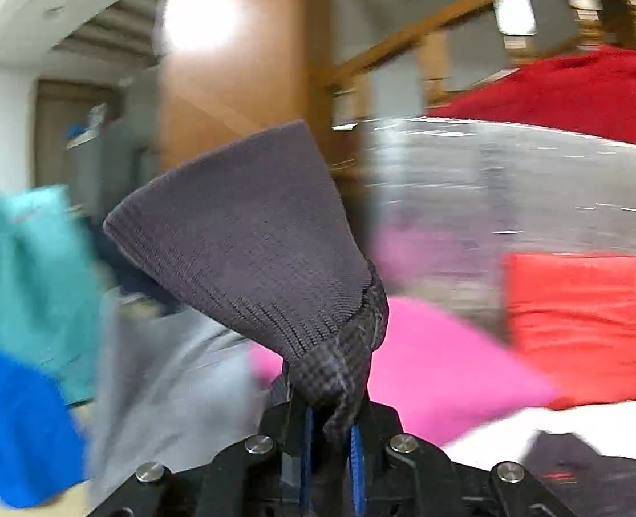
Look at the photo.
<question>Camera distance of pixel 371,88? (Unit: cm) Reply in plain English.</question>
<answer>The distance between the lens and pixel 371,88 is 94 centimetres.</answer>
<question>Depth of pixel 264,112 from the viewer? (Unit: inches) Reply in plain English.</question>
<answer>The depth of pixel 264,112 is 30 inches.</answer>
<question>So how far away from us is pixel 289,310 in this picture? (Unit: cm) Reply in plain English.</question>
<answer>The depth of pixel 289,310 is 10 centimetres.</answer>
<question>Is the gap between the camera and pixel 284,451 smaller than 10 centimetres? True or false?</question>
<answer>true</answer>
